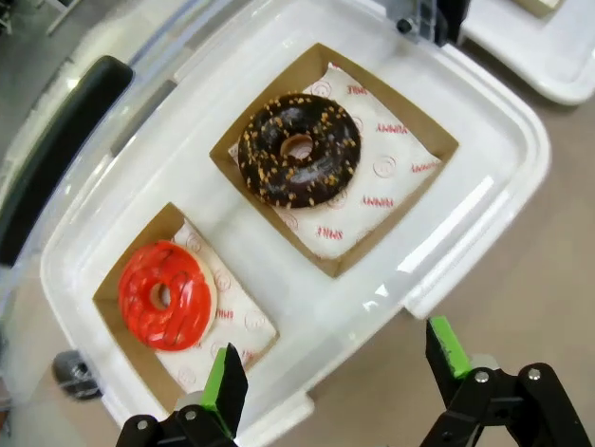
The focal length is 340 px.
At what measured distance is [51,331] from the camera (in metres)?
0.332

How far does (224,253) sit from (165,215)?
5.9 centimetres

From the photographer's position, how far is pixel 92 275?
1.044ft

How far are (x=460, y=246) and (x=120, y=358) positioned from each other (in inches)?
12.56

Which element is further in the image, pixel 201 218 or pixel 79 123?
pixel 201 218

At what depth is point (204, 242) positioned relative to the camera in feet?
0.889

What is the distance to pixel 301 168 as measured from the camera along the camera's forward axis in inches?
9.29

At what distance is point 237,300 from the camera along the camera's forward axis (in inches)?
10.74

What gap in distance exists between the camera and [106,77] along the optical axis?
8.6 centimetres

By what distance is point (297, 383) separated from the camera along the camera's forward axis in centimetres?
23.5

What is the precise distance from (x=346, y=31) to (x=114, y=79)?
9.49 inches

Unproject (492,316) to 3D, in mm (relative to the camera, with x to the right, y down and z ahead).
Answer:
(151, 71, 229)

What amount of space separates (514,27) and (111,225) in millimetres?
442

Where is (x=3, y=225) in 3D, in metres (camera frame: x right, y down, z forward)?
(-0.109, 0.000, 0.094)

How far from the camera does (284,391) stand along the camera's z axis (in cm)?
23.9

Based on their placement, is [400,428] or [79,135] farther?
[400,428]

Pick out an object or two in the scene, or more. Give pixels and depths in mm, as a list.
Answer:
- red-iced donut (167, 295): 262 mm
- brown cardboard box (427, 149): 243 mm

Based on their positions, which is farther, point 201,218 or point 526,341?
point 201,218
